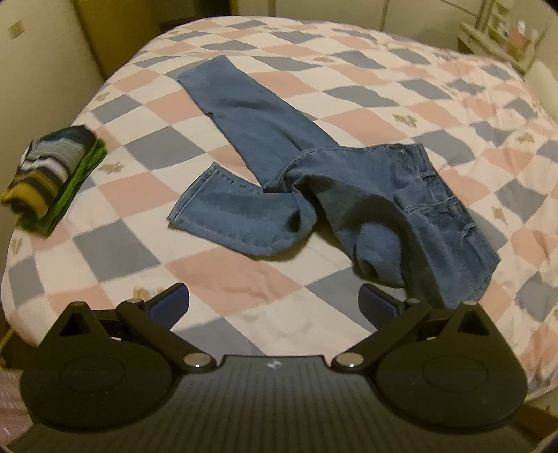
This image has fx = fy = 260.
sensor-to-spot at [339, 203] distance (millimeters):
376
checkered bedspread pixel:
[226, 279]
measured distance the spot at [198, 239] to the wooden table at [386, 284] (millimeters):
Not visible.
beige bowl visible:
False.
